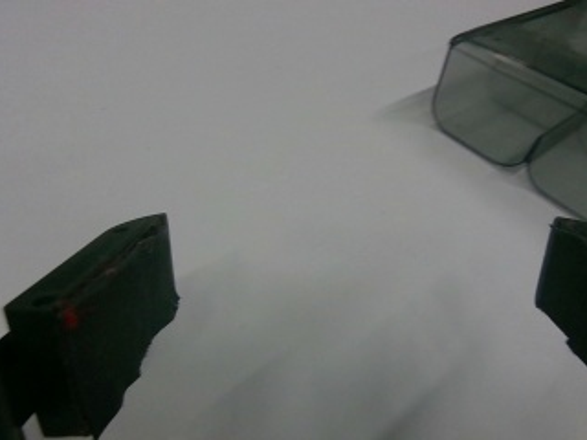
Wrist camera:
What's the straight distance from pixel 77,134 over to pixel 61,173?
(A) 8 millimetres (B) 15 millimetres (C) 28 millimetres (D) 51 millimetres
Answer: (C) 28 millimetres
What's the straight distance from pixel 228,365 over to the box @ 575,120?
(A) 88 millimetres (B) 173 millimetres
Answer: (B) 173 millimetres
What's the straight distance from pixel 448,420 over to pixel 296,363?
(A) 229 millimetres (B) 23 millimetres (C) 50 millimetres (D) 107 millimetres
Answer: (C) 50 millimetres
What's the straight distance from pixel 424,180 over to pixel 382,380?
(A) 104 millimetres (B) 353 millimetres (C) 191 millimetres (D) 650 millimetres
Answer: (A) 104 millimetres
Which is the far one, pixel 228,365 or the box @ 575,120?
(A) pixel 228,365 (B) the box @ 575,120
Answer: (B) the box @ 575,120
From the camera's point of view, which is nearer: pixel 382,380 or pixel 424,180?
(A) pixel 382,380 (B) pixel 424,180
Answer: (A) pixel 382,380
